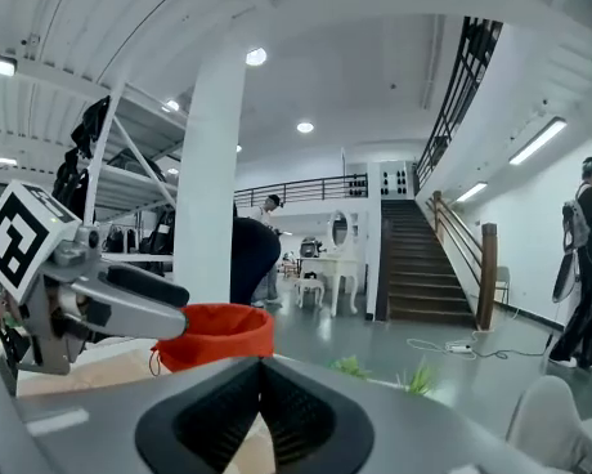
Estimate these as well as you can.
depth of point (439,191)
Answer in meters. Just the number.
3.93
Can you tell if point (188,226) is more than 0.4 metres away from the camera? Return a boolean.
True
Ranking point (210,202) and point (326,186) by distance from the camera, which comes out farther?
point (326,186)
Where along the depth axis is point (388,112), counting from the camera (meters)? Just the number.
5.44
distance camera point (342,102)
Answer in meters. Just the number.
5.22
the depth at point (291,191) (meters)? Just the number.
7.14
